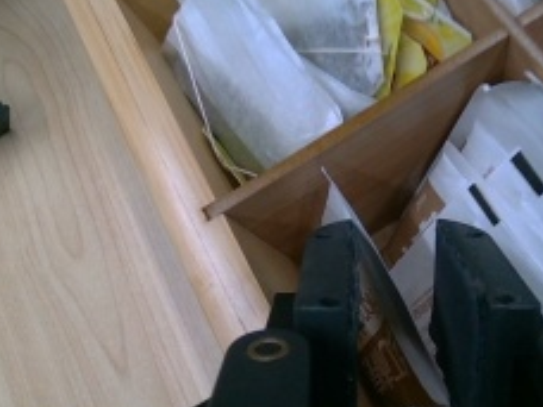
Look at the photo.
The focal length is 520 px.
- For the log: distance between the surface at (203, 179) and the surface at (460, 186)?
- 5.5 cm
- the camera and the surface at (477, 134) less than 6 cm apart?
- no
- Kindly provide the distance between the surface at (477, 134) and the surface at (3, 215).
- 19.1 cm
